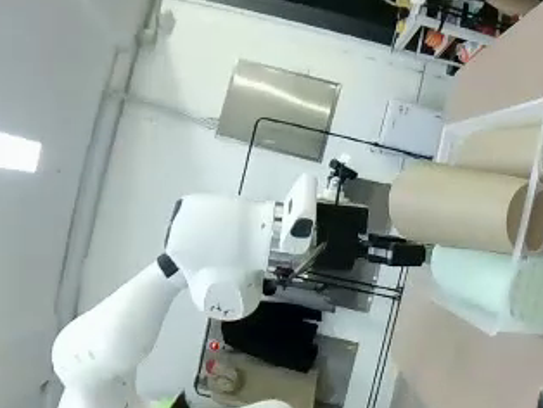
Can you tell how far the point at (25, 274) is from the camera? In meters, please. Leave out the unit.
3.51
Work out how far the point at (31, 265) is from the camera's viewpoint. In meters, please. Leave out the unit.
3.61
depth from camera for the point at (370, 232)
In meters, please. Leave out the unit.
0.75
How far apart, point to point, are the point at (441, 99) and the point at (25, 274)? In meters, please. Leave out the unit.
2.93
